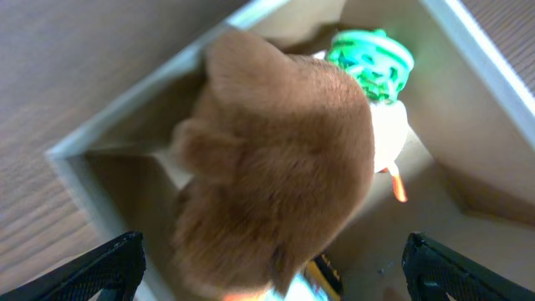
**Given the gripper's current pointing direction, how far ahead of the fingertips is the brown plush toy located at (272, 145)? I need it in inches. Number only.**
1.1

**Sighting down the gripper, is the brown plush toy located at (272, 145) within 2 in of that line? (yes/no)**
Yes.

